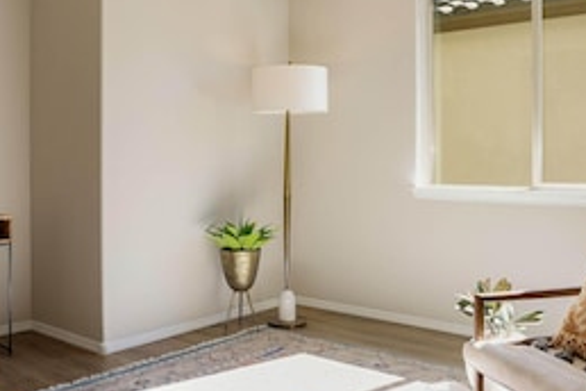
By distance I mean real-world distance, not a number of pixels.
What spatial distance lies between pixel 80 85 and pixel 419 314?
2.61m

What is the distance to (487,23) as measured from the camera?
168 inches

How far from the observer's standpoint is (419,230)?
176 inches

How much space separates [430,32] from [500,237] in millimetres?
1459

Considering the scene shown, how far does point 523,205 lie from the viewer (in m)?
4.00

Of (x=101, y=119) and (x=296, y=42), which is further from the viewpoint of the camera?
(x=296, y=42)

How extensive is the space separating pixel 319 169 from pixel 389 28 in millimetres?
1139

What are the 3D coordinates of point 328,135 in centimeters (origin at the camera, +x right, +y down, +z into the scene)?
(26, -45, 491)

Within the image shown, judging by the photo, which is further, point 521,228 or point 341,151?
point 341,151

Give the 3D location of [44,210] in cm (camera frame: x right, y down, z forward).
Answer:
(-158, 9, 425)

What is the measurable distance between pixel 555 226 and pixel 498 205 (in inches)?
14.2

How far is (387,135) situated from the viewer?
15.1ft

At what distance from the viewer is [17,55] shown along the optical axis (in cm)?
427

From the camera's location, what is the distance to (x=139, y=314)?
4090mm

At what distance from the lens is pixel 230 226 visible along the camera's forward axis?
443 cm

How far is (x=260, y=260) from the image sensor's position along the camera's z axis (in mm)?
4751

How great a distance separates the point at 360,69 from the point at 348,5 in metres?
0.48

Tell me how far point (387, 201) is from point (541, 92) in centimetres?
122

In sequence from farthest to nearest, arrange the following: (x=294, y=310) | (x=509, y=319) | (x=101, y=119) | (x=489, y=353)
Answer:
(x=294, y=310), (x=101, y=119), (x=509, y=319), (x=489, y=353)

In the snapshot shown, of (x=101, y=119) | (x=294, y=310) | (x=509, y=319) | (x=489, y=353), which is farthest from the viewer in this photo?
(x=294, y=310)

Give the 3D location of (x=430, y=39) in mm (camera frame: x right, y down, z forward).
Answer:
(934, -1064, 4520)

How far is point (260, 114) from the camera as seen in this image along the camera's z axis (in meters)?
4.94
